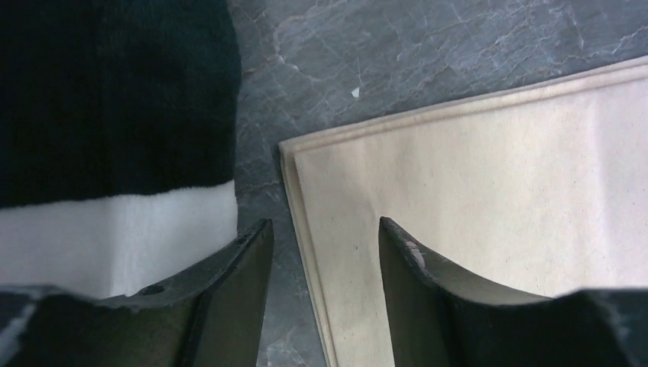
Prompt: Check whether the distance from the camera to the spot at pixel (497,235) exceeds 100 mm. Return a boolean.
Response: true

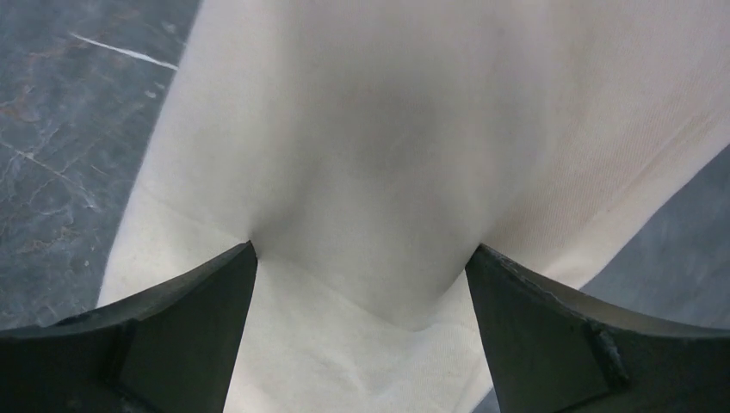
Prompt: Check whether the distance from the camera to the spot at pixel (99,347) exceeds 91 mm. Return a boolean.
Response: false

